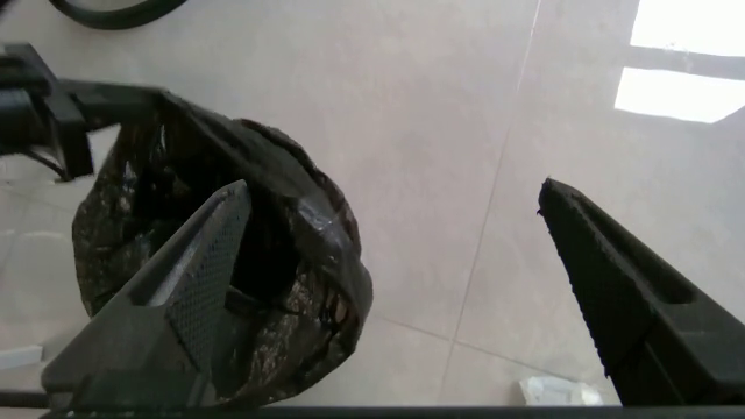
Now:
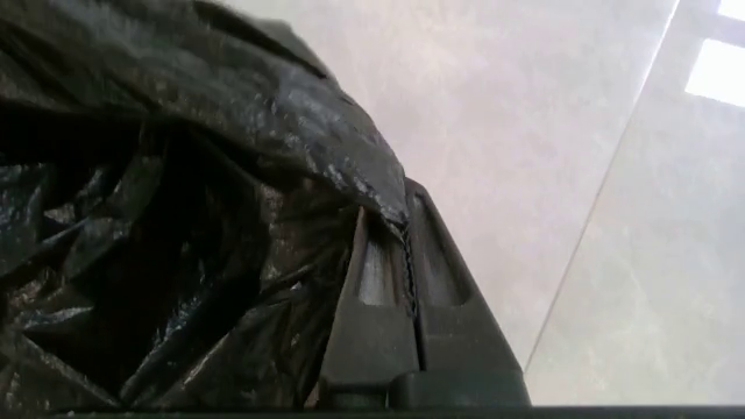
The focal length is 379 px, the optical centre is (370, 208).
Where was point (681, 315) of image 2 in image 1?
[548, 271]
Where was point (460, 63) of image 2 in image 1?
[395, 126]
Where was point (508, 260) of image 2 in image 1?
[439, 249]
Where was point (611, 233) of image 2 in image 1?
[500, 224]
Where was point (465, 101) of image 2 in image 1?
[400, 150]
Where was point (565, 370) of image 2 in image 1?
[484, 316]
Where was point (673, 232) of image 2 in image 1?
[536, 219]
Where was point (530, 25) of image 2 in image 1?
[435, 98]
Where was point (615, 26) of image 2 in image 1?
[486, 95]
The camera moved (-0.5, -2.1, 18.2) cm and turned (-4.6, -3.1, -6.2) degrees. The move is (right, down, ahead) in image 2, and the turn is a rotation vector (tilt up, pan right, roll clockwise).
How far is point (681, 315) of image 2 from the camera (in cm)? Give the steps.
Same point in image 1: (548, 271)
Lens distortion: small
With the camera's turn undone = (548, 271) rotated by (4.6, 3.1, 6.2) degrees = (565, 262)
Disparity in x = 565 - 681 = -116 px
Pixels from centre = 565 - 370 = 195 px
Depth = (focal length * move right - pixels from centre * move ahead) / disparity = (379 * (-0.5) - 195 * 18.2) / (-116) = (-189.5 - 3549) / (-116) = -3738.5 / (-116) = 32.2 cm
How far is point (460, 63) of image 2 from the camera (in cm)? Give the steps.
Same point in image 1: (395, 126)
Lens distortion: small
With the camera's turn undone = (395, 126) rotated by (4.6, 3.1, 6.2) degrees = (427, 97)
Disparity in y = 97 - 63 = 34 px
Pixels from centre = 97 - 208 = -111 px
Depth = (focal length * move down - pixels from centre * move ahead) / disparity = (379 * (-2.1) - (-111) * 18.2) / 34 = (-795.9 - (-2020.2)) / 34 = 1224.3 / 34 = 36.0 cm
